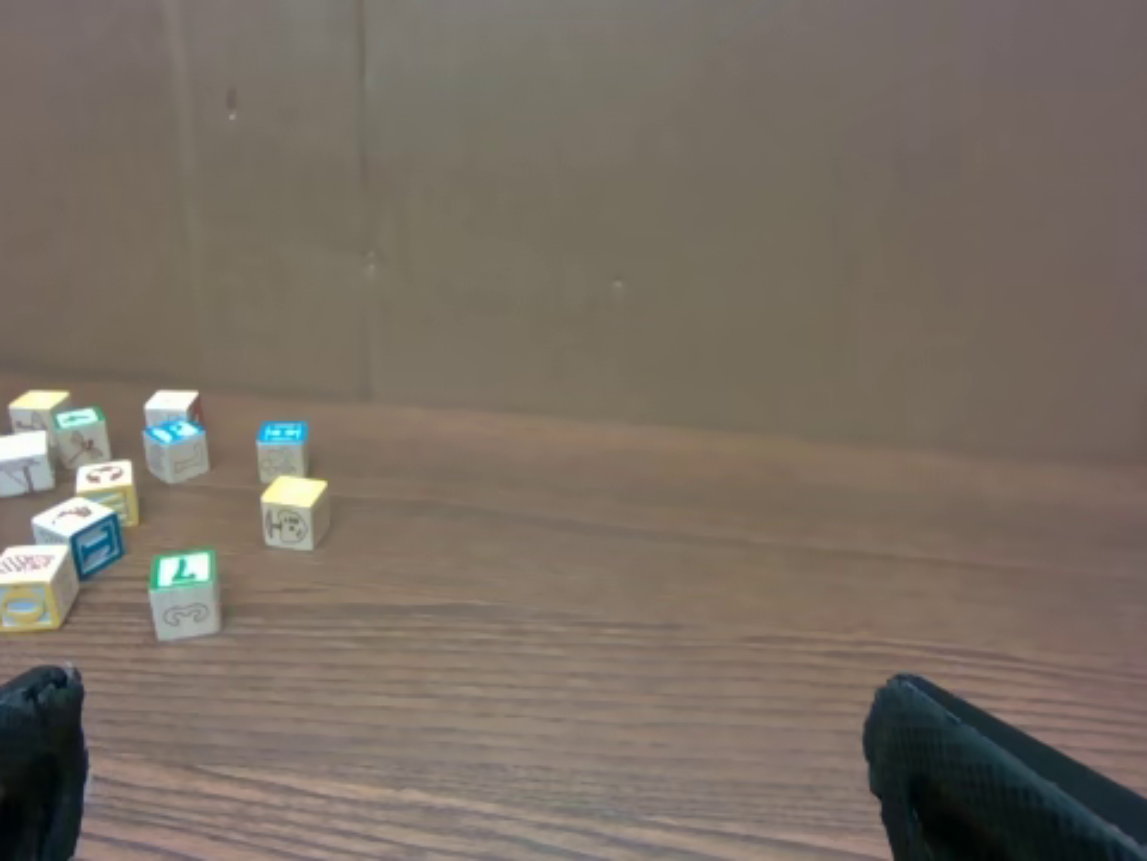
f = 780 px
### the green-faced cube at pixel 182,582, width
About 31mm across.

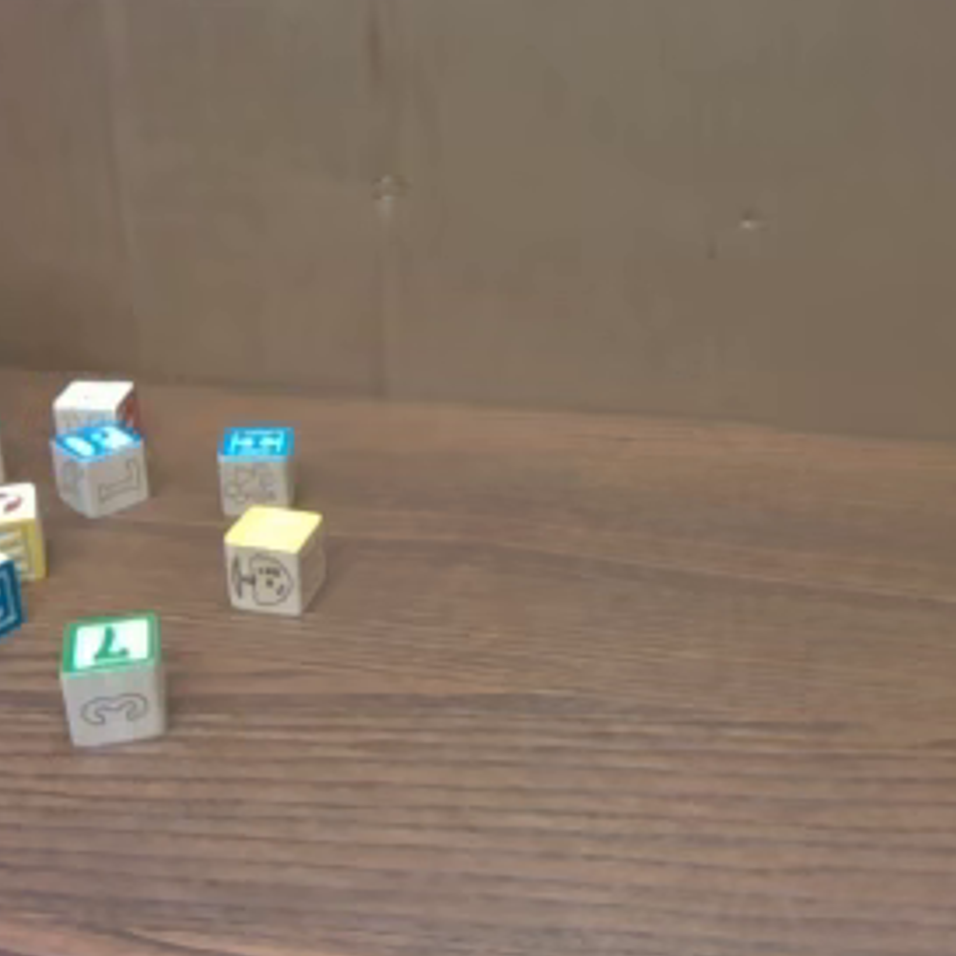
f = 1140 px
### the white block at pixel 96,453, width
About 40mm across.

